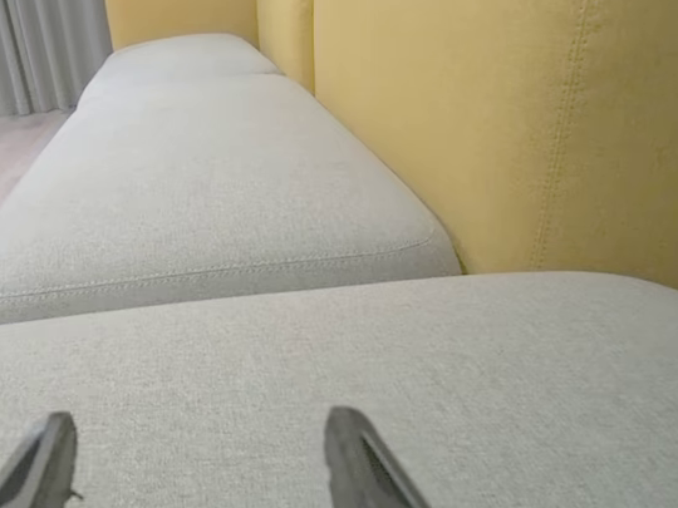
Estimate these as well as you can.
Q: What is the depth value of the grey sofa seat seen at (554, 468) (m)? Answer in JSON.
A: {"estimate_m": 0.292}
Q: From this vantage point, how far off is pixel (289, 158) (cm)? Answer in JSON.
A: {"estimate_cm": 83.4}
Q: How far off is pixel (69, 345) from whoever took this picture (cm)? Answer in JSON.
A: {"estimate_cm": 38.6}
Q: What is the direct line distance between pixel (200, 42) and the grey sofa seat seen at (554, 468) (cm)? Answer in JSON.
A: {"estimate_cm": 231.9}
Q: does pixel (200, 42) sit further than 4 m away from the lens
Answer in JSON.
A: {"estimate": false}
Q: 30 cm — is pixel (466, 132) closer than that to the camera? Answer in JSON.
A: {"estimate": false}
